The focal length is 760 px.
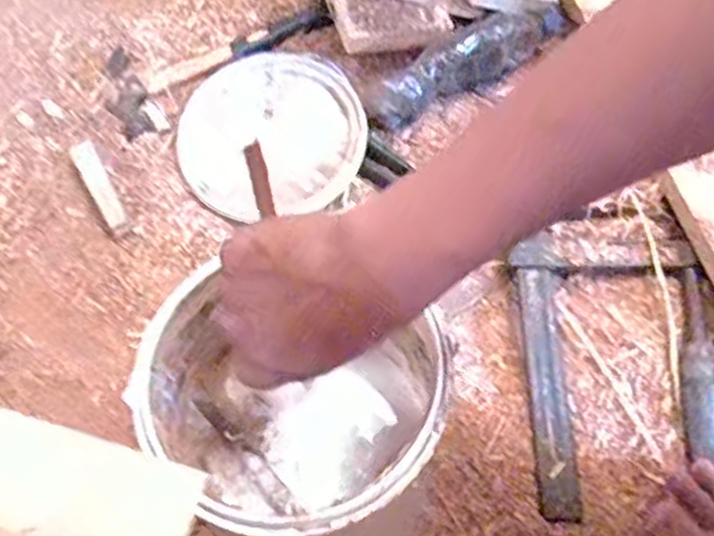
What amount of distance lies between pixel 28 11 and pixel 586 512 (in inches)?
30.20

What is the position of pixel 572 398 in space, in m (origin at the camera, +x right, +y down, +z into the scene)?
(0.173, 0.105, 0.608)

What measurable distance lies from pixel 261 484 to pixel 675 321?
1.209ft

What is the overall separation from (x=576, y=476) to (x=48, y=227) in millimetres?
513

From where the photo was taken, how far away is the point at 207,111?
2.462 ft

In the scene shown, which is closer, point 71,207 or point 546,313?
point 546,313

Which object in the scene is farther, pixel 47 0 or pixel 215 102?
pixel 47 0

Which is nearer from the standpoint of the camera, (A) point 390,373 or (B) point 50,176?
(A) point 390,373

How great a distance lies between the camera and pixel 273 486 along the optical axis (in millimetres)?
509

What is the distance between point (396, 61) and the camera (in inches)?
30.66

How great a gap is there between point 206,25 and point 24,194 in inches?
10.52

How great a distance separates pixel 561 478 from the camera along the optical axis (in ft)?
1.89

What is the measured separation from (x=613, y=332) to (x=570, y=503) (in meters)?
0.15

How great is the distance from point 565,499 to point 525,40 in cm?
46.5

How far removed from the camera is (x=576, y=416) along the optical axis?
0.60 metres

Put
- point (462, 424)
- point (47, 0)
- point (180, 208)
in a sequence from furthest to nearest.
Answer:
point (47, 0), point (180, 208), point (462, 424)

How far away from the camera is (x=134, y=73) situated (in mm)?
781

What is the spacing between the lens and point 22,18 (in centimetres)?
84.2

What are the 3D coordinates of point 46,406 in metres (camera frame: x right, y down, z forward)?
(-0.255, 0.113, 0.624)

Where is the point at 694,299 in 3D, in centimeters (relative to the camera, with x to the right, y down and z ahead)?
(28.5, 2.7, 64.2)

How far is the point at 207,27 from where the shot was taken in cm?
82.2

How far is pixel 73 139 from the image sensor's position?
75.4 centimetres

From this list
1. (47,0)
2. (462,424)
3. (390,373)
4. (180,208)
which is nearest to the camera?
(390,373)
